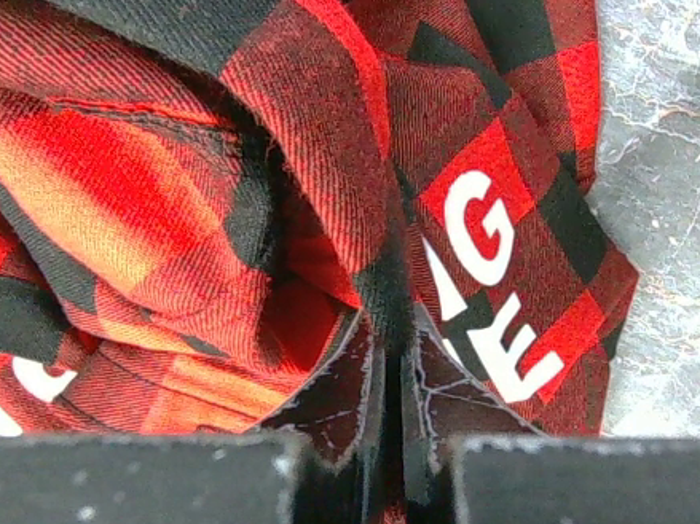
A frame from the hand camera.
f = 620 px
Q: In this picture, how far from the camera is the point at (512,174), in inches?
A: Roughly 7.8 in.
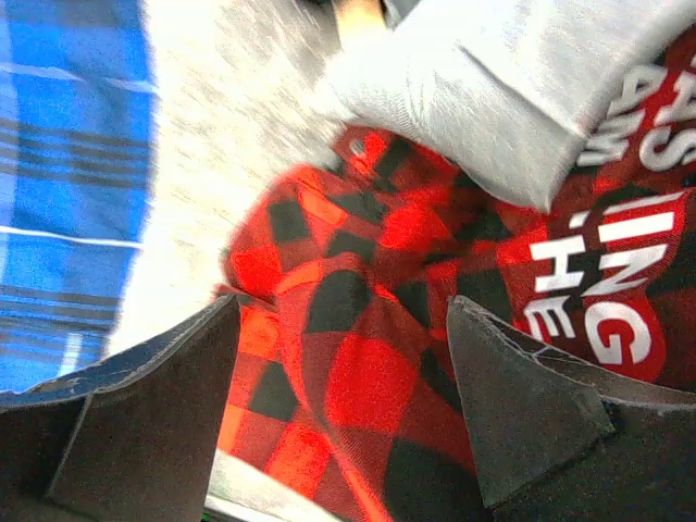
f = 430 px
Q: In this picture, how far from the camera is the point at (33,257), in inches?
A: Roughly 11.9 in.
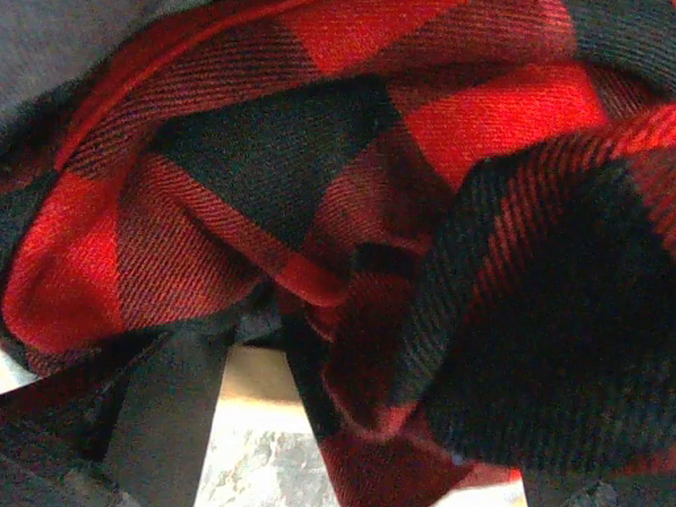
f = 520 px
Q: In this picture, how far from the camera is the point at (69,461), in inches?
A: Roughly 2.8 in.
